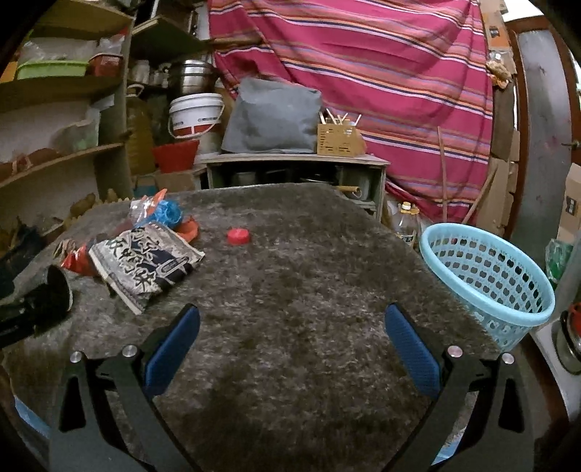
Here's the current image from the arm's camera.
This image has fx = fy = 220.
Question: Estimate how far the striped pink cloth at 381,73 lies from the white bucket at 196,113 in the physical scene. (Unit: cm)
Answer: ~103 centimeters.

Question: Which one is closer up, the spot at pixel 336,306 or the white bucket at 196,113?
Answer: The spot at pixel 336,306.

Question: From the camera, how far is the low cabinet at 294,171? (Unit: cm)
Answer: ~100 centimeters.

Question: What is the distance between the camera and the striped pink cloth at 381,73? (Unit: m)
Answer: ~0.94 meters.

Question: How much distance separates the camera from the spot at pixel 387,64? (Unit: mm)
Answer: ~904 millimeters.

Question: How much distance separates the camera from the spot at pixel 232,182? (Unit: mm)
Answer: ~994 millimeters.

